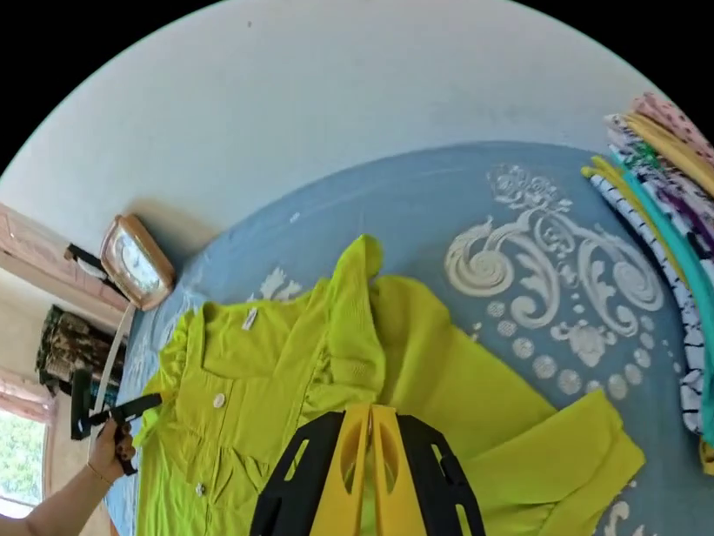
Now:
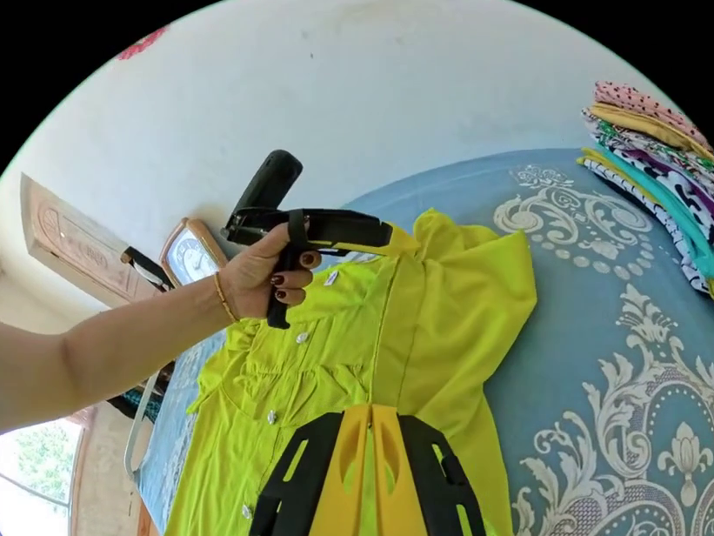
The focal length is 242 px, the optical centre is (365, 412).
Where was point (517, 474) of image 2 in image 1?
out of view
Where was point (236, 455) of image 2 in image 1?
[179, 510]
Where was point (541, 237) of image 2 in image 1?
[502, 309]
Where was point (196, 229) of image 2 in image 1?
[130, 227]
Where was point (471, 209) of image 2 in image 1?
[421, 237]
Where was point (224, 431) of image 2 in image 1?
[166, 479]
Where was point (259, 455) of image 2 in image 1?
[196, 521]
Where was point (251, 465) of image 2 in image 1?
[191, 528]
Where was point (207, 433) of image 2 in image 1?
[152, 475]
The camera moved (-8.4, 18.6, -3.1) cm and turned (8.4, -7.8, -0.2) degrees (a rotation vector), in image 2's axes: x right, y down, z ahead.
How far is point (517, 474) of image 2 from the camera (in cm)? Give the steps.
Same point in image 1: out of view, so can't triangulate
Estimated depth ~ 19.8 cm
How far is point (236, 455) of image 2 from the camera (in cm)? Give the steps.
Same point in image 1: (179, 510)
Lens distortion: too large to triangulate
Estimated depth ~ 46.1 cm
